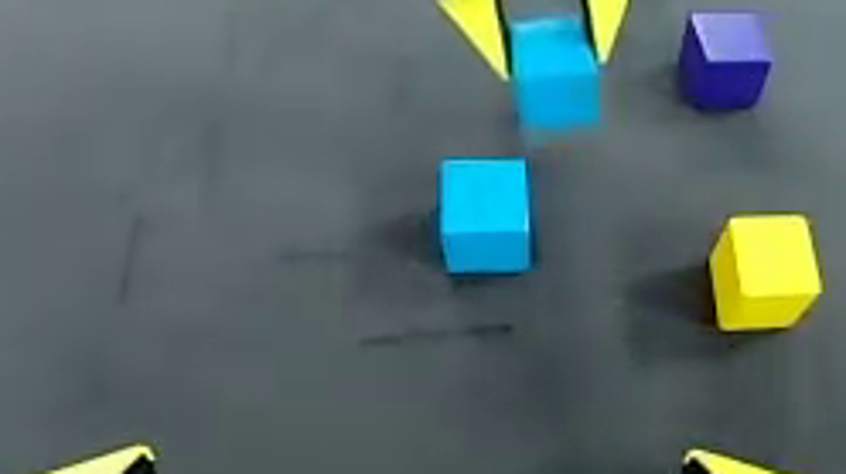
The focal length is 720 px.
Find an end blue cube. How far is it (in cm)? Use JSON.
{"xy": [554, 56], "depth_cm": 25.8}
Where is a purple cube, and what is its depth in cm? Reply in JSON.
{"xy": [728, 56], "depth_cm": 27.3}
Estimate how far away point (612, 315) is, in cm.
25.2
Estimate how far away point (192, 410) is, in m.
0.247
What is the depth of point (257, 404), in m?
0.246
